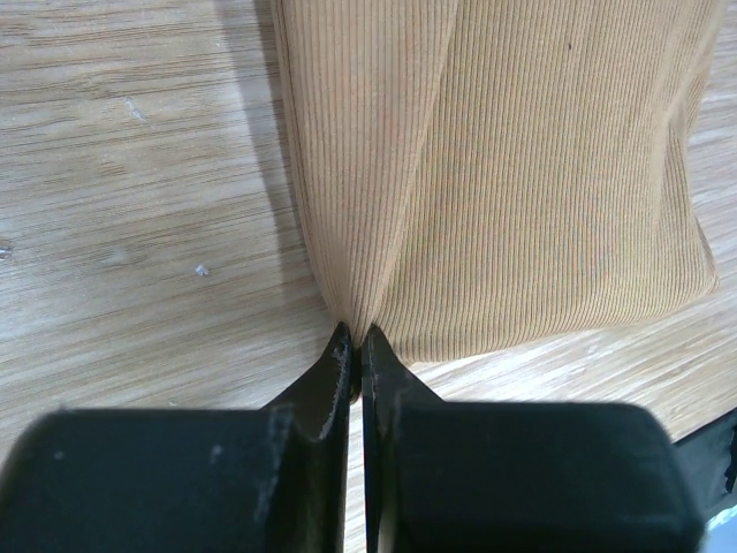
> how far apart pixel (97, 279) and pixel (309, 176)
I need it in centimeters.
about 6.1 centimeters
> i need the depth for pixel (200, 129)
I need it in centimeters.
about 11.4 centimeters
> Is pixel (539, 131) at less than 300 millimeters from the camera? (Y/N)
Y
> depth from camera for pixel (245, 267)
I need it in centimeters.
about 13.1 centimeters
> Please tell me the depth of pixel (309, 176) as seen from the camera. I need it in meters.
about 0.125 meters
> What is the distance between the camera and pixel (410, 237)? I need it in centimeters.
about 14.9 centimeters
